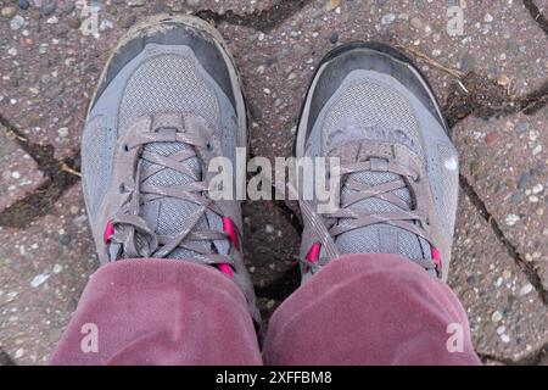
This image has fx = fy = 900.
A gripper closing on the gray hiking shoe near (165, 150) needs an opening of about 10.9 cm.
The 3D distance between the gray hiking shoe near (165, 150) and the shoe tongue near (177, 207) comes to 4.2 cm.
Looking through the camera, the shoe tongue near (177, 207) is about 57.6 cm away.
